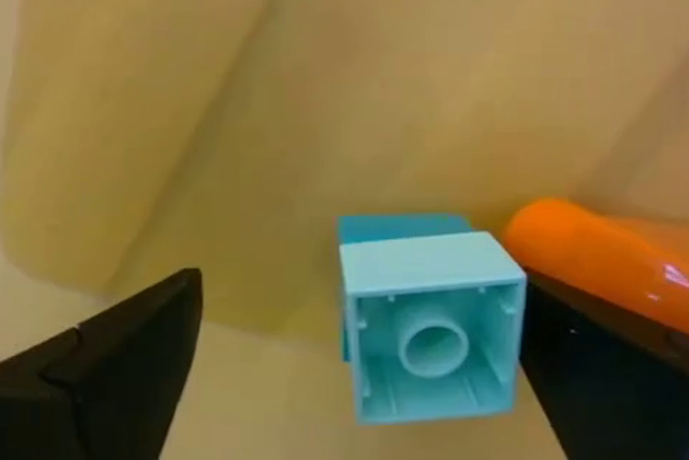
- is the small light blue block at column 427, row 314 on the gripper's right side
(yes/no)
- Yes
